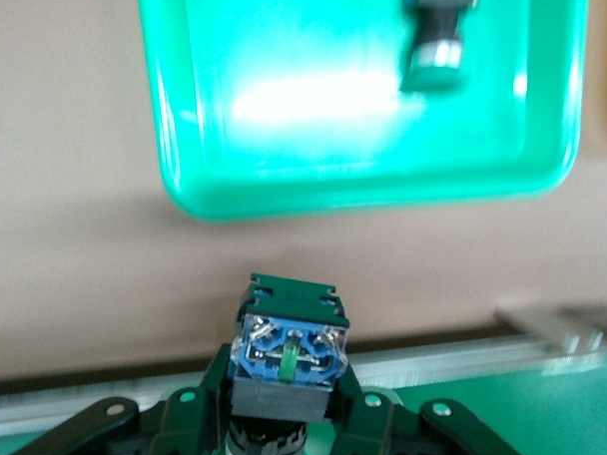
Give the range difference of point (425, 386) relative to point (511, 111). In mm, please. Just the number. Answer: -49
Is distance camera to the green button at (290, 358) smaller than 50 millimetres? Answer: No
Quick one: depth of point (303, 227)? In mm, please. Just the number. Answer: 257
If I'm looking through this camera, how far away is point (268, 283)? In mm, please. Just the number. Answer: 143
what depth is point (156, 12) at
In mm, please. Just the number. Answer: 208
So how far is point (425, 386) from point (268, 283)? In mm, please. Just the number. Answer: 117
